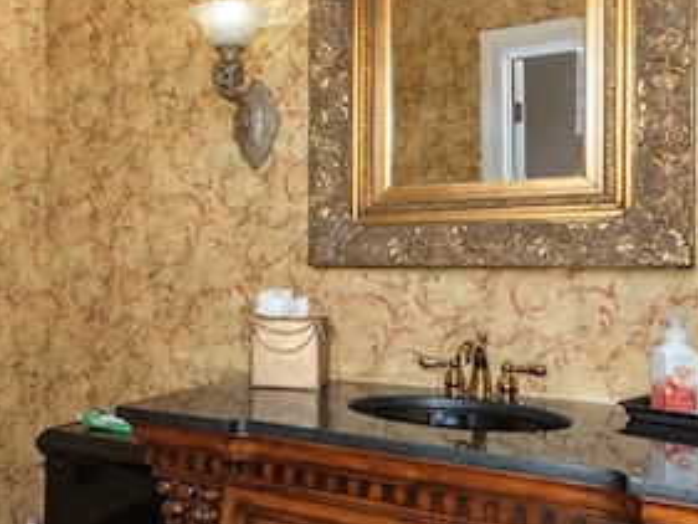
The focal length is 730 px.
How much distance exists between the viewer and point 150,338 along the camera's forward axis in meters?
2.13

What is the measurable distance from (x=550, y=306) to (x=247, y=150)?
2.89ft

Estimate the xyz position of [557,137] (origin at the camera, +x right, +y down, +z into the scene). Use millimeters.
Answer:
(436, -268, 1685)

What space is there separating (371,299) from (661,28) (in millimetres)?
838

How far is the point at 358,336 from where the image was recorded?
1.86m

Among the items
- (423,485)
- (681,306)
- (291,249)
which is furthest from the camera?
(291,249)

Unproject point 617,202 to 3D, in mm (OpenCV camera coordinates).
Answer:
(538, -122, 1624)

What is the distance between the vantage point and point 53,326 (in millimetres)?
2308

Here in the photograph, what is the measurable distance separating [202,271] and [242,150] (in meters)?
0.37

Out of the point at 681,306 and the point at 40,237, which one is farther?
the point at 40,237

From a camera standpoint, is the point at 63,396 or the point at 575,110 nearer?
the point at 575,110

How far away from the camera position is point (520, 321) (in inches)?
67.2

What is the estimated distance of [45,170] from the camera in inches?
92.0

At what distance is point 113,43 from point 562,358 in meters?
1.61

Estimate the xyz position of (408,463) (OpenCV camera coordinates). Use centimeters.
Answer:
(9, 34, 124)

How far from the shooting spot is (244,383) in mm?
1825

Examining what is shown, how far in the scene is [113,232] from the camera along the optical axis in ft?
7.22

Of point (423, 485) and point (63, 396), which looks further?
point (63, 396)

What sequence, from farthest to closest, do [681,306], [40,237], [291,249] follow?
[40,237]
[291,249]
[681,306]

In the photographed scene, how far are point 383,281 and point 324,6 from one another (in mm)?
727

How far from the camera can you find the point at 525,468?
1151mm

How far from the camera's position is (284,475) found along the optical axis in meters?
1.37

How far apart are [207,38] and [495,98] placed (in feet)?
2.68
